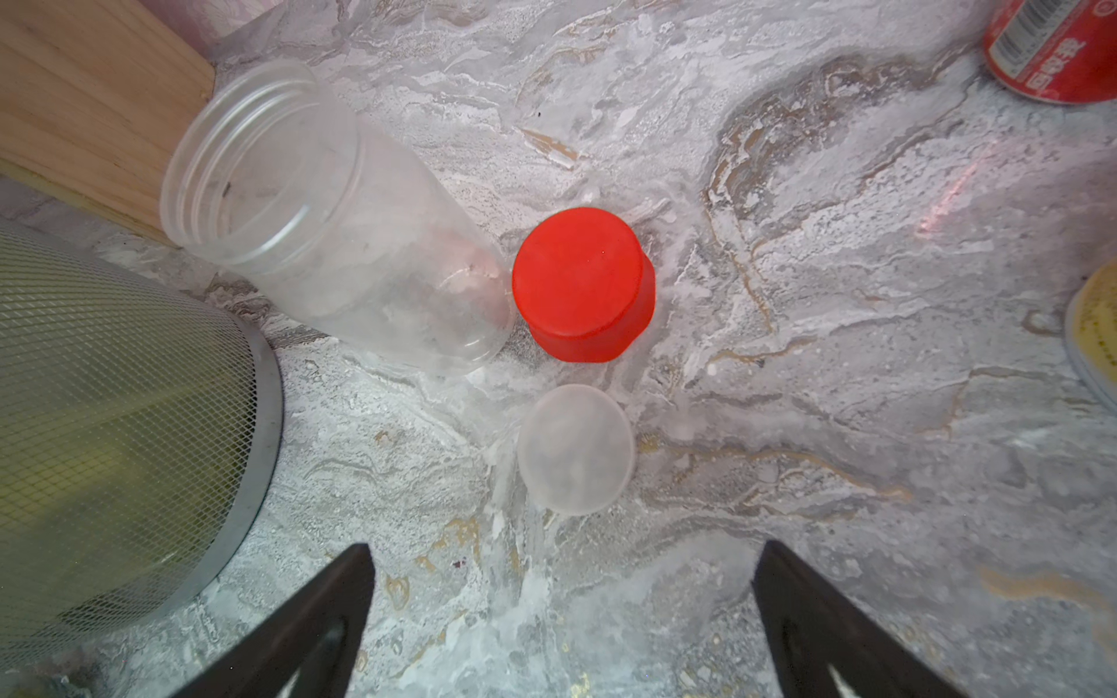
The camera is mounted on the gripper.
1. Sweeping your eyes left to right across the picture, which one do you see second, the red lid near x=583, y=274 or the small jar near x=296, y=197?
The red lid
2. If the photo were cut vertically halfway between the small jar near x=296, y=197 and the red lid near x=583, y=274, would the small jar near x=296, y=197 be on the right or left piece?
Left
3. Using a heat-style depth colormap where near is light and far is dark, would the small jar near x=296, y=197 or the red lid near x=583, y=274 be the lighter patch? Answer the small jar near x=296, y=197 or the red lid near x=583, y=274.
The small jar
